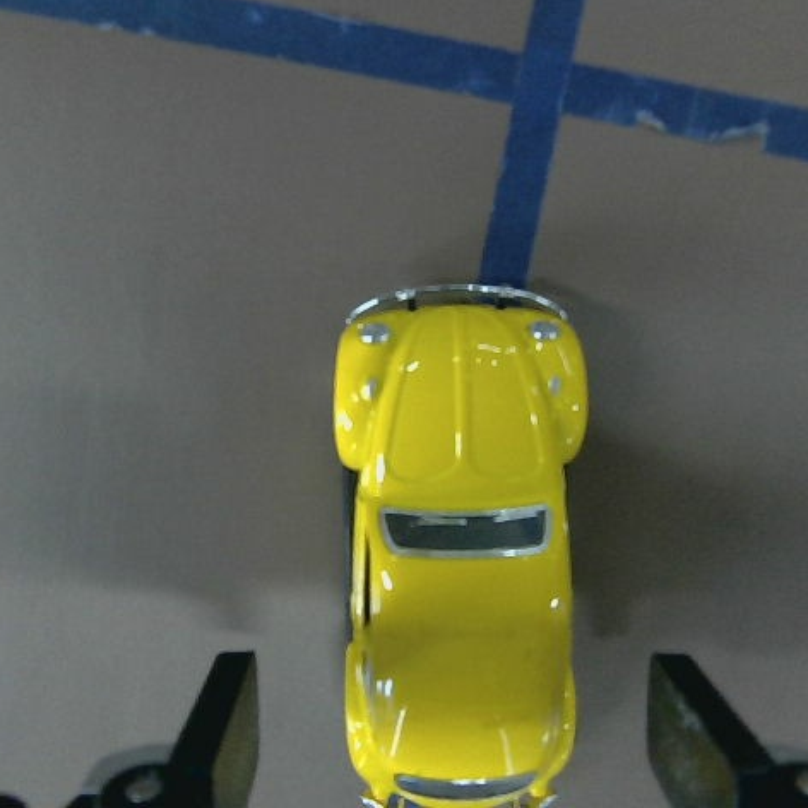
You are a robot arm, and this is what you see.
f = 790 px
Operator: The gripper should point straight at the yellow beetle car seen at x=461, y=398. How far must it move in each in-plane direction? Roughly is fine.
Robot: 0 millimetres right, 60 millimetres up
